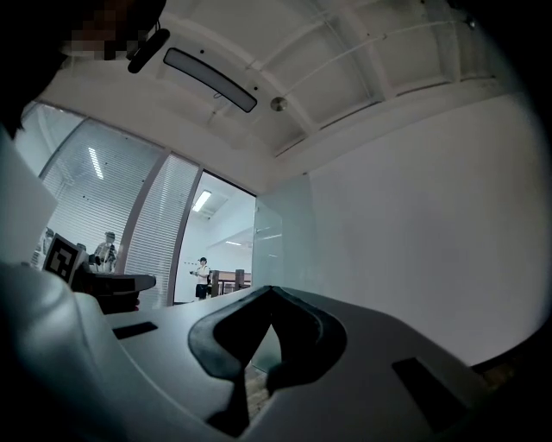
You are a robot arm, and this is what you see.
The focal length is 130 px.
Input: Given 4m, is pixel column 260, row 195 nearer the camera than that? Write 1 for yes and 0 for no.
Output: 1
Input: Report the point-to-point distance between pixel column 225, row 161 and pixel column 338, row 287.
Output: about 2.05m
Input: Could you estimate how far pixel column 235, row 135 is from the camera?
Output: about 2.04m
Input: depth from camera for pixel column 180, row 184
Output: about 1.19m
Input: Can you tell how far pixel column 382, row 173 is from the camera?
Output: about 1.04m
Input: Does the gap between the lens and pixel column 178, row 160 exceed 2m? Write 1 for yes and 0 for no.
Output: 0
